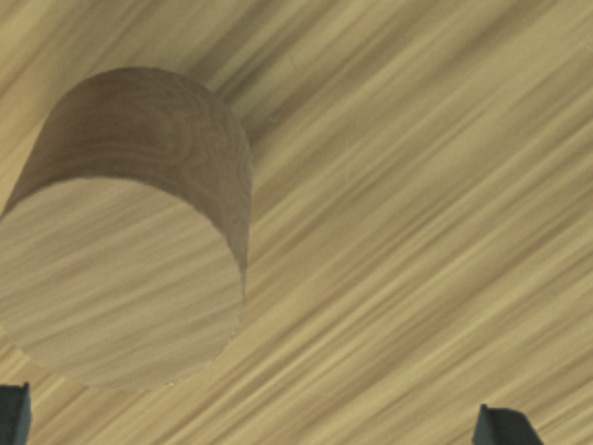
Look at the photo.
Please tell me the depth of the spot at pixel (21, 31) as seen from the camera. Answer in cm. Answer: 22.4 centimeters
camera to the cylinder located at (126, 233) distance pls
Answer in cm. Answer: 19.0 centimeters
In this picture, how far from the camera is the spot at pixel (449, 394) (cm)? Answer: 28.1 centimeters
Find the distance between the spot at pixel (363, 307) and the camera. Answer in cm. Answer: 26.6 centimeters
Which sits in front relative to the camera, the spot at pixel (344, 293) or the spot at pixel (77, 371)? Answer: The spot at pixel (77, 371)
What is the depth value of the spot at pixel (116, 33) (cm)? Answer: 22.4 centimeters
